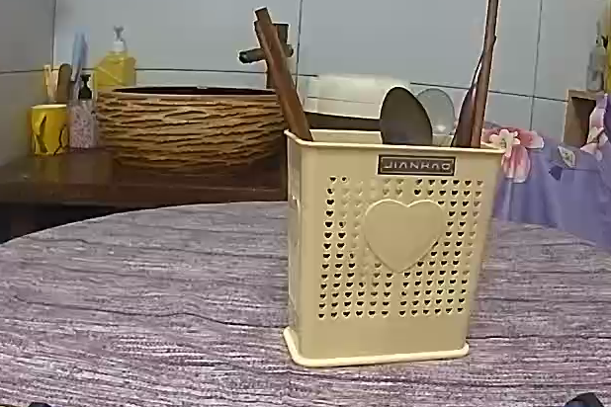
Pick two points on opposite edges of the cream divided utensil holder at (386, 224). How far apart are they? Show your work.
True span ≈ 13.7 cm
Edges: (288, 248), (485, 251)
Span in the image = √((485 − 288)² + (251 − 248)²) = 197 px
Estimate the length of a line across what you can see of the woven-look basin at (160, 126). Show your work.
True span ≈ 13.4 cm
Edges: (190, 88), (190, 168)
Span in the image = 168 − 88 = 80 px
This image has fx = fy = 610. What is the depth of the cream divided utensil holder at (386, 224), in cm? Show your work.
Depth = focal length × true span ÷ span in the image = 610 × 13.7 ÷ 197 = 42.4 cm
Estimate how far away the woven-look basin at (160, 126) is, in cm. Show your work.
Depth = focal length × true span ÷ span in the image = 610 × 13.4 ÷ 80 = 102.2 cm
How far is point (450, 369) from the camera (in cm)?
41.0
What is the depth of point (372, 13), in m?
1.351
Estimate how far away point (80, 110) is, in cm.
122.5
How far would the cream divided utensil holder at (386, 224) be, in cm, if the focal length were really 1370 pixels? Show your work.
Depth = focal length × true span ÷ span in the image = 1370 × 13.7 ÷ 197 = 95.3 cm
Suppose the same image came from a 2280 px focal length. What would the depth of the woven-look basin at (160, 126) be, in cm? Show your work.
Depth = focal length × true span ÷ span in the image = 2280 × 13.4 ÷ 80 = 381.9 cm
